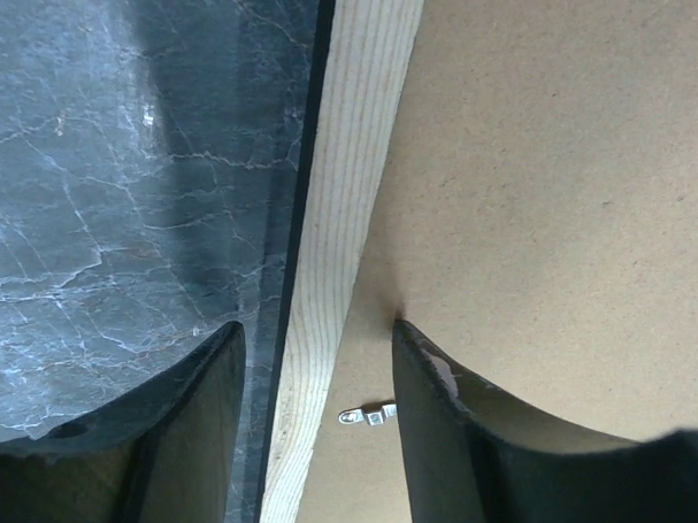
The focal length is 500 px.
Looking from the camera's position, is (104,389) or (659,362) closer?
(104,389)

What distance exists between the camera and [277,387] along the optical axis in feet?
0.49

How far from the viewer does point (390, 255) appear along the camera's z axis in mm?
136

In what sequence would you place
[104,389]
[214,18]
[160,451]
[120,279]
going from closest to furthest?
[160,451] < [214,18] < [120,279] < [104,389]

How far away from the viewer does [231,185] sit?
12.4 cm

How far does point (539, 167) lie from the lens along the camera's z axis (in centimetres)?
12.7

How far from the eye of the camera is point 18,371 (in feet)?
0.50

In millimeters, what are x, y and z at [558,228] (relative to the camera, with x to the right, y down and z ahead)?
(57, -9, 140)

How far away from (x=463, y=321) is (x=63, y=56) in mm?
126

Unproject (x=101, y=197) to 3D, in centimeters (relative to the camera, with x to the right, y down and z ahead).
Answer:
(-6.2, -1.6, 12.0)

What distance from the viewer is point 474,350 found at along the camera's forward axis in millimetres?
166

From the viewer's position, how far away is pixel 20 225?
0.12 metres

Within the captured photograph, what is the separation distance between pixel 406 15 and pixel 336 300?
0.07 m

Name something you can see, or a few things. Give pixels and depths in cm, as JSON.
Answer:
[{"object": "rail", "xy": [350, 163], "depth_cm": 11.0}, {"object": "metal clip", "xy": [368, 415], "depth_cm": 17.7}]

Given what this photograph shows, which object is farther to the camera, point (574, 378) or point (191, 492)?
point (574, 378)

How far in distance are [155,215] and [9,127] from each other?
3.7 cm

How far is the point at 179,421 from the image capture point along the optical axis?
7.7 centimetres

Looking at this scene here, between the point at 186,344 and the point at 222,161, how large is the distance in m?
0.07
